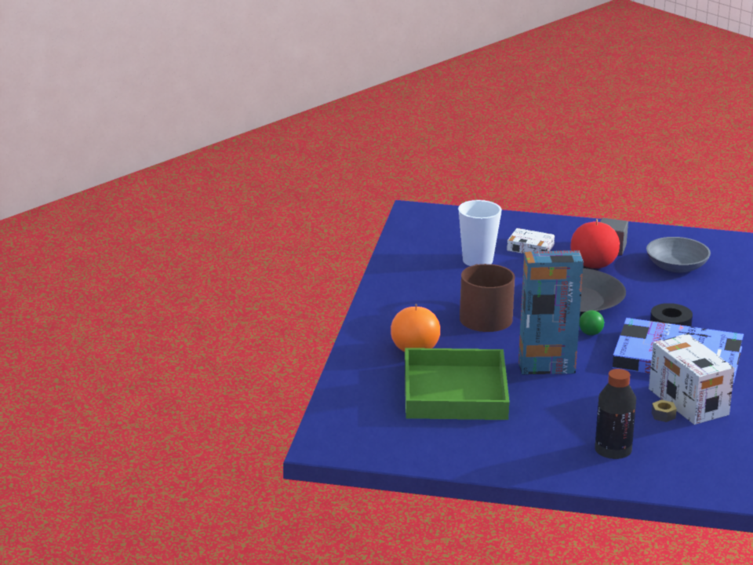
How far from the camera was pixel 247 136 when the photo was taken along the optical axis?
19.568 feet

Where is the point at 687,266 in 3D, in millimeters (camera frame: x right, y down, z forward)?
(519, -27, 3385)

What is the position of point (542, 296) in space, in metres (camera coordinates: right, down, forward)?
(0.249, 0.021, 3.040)

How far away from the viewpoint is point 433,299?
331.8 cm

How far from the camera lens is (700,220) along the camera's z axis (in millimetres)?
5501

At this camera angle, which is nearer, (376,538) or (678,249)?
(678,249)

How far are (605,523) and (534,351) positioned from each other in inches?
46.73

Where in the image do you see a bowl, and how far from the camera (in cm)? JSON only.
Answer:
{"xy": [678, 253], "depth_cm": 346.9}

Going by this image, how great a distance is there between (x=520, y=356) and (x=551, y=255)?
176 millimetres

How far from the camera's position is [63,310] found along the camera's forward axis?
497.7 cm

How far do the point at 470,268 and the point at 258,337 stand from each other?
5.527 ft

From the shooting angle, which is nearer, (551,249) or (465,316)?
(465,316)

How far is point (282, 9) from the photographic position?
5938 millimetres

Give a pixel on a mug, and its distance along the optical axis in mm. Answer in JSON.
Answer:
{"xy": [486, 297], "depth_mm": 3194}

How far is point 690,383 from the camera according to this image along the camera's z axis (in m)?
2.96

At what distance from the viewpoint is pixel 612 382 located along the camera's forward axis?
2.85m

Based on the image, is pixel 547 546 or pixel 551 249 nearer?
pixel 551 249

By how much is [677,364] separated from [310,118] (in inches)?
127.66

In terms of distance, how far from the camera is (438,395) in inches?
119.41
